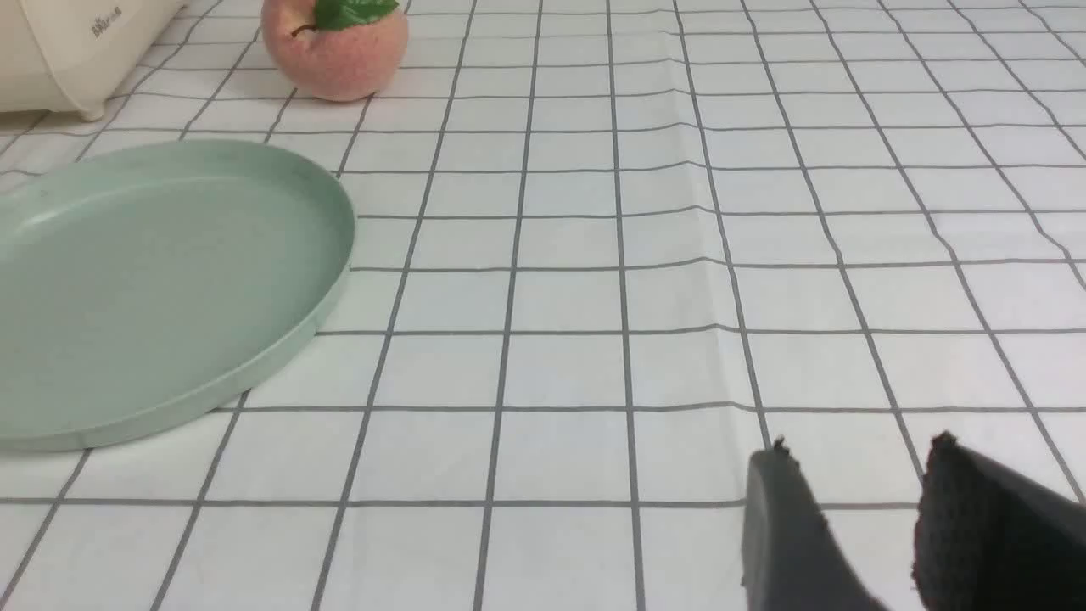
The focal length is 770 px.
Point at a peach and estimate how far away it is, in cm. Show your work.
Position in the image: (341, 62)
Endpoints: (265, 44), (401, 58)
Size in pixels = sqrt((401 - 265)^2 + (58 - 44)^2) = 137 px
Actual size: about 7.5 cm
Depth = focal length * actual size / size in pixels = 770 * 7.5 / 137 = 42.2 cm
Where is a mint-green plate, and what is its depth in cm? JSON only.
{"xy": [175, 243], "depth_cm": 35.9}
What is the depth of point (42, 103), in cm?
42.8
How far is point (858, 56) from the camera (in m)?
0.488
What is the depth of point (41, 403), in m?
0.288
